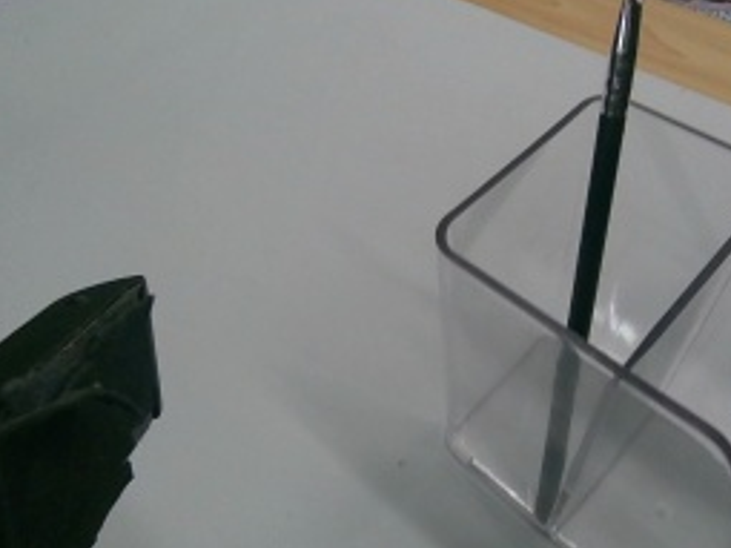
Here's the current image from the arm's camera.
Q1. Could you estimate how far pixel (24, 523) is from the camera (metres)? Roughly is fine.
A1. approx. 0.06 m

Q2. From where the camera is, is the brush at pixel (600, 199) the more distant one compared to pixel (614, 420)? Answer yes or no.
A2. yes

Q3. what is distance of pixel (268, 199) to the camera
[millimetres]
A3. approx. 279 mm

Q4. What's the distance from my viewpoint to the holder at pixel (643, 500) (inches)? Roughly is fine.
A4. approx. 5 in

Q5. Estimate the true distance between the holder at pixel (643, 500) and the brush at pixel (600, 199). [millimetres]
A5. approx. 66 mm

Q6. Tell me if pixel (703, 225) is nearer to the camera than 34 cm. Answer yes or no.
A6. yes

